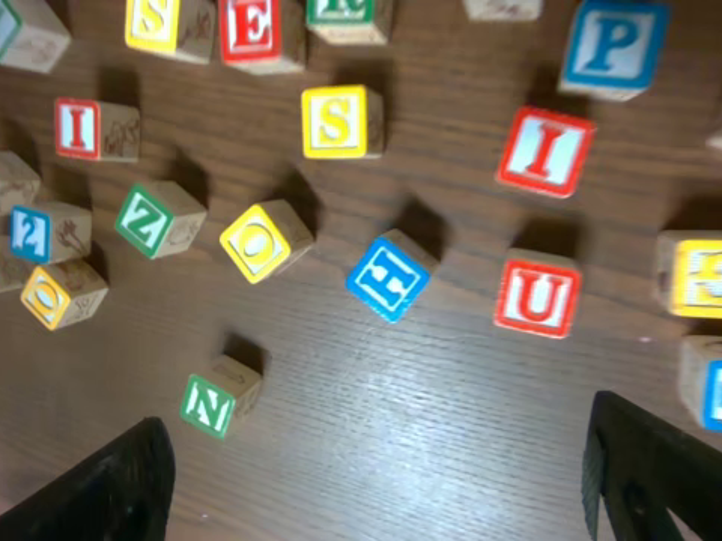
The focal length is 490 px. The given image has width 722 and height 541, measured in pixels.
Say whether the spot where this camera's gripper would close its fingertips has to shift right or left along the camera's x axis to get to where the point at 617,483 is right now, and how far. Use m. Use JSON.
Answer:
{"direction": "right", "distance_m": 0.045}

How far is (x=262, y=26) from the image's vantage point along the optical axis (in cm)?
21.7

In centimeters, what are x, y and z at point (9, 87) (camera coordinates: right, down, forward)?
(-22.0, -11.5, 30.4)

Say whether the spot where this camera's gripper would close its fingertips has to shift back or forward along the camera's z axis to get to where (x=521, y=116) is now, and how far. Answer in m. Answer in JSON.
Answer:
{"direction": "forward", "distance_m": 0.097}

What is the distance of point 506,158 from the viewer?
0.197 meters

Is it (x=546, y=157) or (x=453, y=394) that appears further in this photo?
(x=453, y=394)

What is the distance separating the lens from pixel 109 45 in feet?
0.910

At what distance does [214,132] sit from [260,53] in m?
0.064

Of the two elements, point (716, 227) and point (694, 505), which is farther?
point (716, 227)

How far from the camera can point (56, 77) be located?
11.50 inches

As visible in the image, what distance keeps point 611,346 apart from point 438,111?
0.137 m

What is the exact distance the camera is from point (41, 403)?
1.155 ft

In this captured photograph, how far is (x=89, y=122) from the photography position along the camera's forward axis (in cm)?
25.5

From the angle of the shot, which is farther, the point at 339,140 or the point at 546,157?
the point at 339,140

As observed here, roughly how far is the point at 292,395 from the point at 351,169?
0.135m

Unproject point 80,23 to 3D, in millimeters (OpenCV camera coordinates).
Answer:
(-162, -143, 280)

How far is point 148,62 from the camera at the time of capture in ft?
0.891

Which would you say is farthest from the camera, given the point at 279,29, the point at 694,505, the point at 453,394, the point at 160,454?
the point at 453,394

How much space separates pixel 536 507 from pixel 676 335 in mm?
113

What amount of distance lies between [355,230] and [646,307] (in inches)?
5.57

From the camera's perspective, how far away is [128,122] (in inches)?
10.68

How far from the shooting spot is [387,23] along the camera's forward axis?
222mm

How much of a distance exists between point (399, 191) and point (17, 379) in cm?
31.5

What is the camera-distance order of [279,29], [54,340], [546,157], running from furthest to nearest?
[54,340] → [279,29] → [546,157]

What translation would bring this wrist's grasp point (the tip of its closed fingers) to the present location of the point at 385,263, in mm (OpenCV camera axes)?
(11, -37, 126)

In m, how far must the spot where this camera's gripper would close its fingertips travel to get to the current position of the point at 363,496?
0.214

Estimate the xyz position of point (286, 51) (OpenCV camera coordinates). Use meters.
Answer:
(-0.034, -0.100, 0.222)
